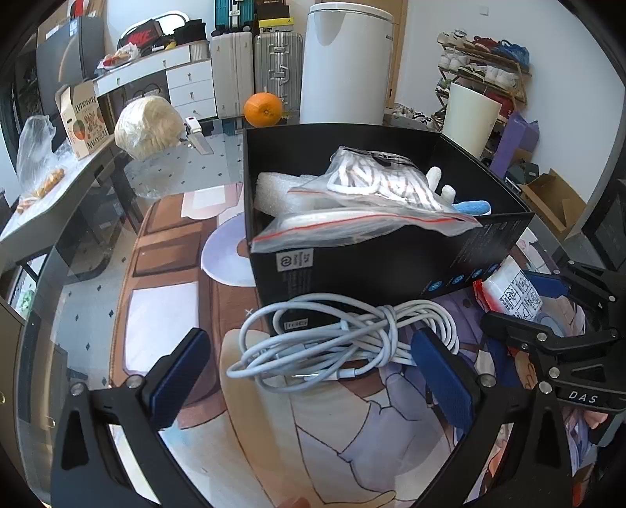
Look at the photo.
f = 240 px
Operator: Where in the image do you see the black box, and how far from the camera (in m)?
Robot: column 391, row 265, 0.099 metres
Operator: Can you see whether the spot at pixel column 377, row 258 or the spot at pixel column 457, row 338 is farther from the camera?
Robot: spot at pixel column 457, row 338
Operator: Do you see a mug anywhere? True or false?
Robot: false
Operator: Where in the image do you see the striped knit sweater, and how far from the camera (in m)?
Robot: not in the image
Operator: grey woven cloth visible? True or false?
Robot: false
